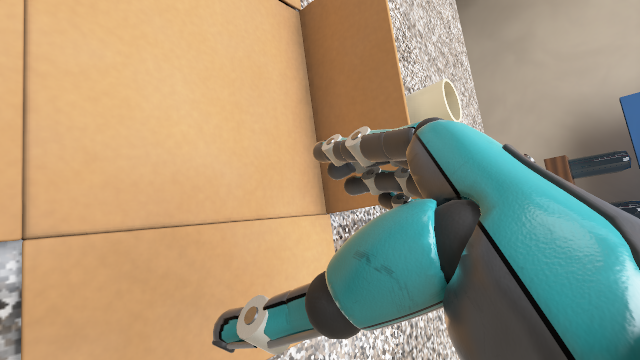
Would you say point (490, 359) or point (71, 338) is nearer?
point (490, 359)

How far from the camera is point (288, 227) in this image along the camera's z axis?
0.874ft

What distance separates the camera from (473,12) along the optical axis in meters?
2.47

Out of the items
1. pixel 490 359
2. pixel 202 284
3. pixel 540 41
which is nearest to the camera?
pixel 490 359

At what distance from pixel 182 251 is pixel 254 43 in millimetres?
190

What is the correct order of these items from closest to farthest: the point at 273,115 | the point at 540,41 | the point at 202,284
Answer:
the point at 202,284 → the point at 273,115 → the point at 540,41

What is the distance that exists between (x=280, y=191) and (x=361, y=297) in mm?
216

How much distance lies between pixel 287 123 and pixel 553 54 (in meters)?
2.56

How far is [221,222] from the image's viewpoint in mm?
226

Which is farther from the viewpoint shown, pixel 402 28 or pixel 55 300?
pixel 402 28

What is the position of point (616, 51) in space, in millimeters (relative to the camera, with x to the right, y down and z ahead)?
(1794, -778, 1922)

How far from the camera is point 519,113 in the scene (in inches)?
88.63

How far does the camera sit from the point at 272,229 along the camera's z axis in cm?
25.3

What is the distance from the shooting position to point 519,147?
2.25 metres

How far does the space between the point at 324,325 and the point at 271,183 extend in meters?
0.21

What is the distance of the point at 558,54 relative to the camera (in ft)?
6.92

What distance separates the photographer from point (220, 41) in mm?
257

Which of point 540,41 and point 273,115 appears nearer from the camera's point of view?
point 273,115

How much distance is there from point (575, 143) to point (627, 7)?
2.724ft

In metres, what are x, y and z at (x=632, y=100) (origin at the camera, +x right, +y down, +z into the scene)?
(1.523, -0.387, 1.547)

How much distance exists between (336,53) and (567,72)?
245.8 cm

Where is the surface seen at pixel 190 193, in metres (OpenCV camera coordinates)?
(-0.087, 0.009, 0.212)

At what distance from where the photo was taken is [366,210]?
1.235 feet
